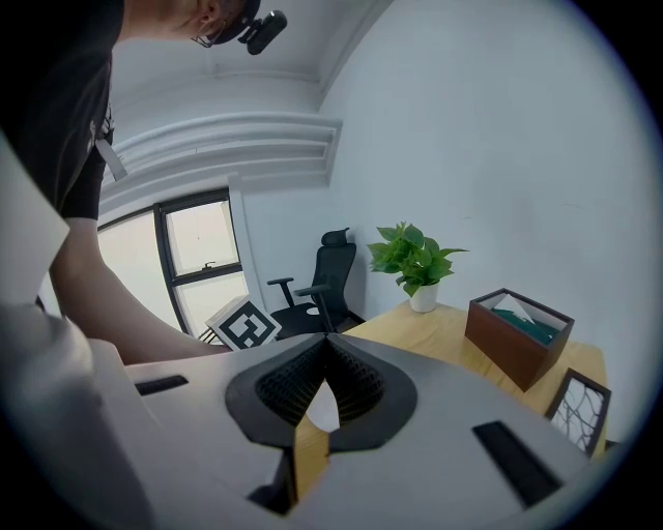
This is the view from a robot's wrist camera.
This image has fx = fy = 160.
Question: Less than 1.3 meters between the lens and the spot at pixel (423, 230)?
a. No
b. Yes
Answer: b.

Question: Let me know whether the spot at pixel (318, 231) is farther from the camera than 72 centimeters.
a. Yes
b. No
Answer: a.

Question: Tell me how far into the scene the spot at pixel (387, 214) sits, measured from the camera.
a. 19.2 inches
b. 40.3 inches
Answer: b.

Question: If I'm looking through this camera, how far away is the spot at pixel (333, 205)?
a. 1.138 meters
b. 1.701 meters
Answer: b.

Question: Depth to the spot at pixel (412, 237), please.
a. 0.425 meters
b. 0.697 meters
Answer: a.

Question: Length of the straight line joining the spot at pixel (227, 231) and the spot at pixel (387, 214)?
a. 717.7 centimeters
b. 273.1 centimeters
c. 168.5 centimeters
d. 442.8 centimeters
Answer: c.

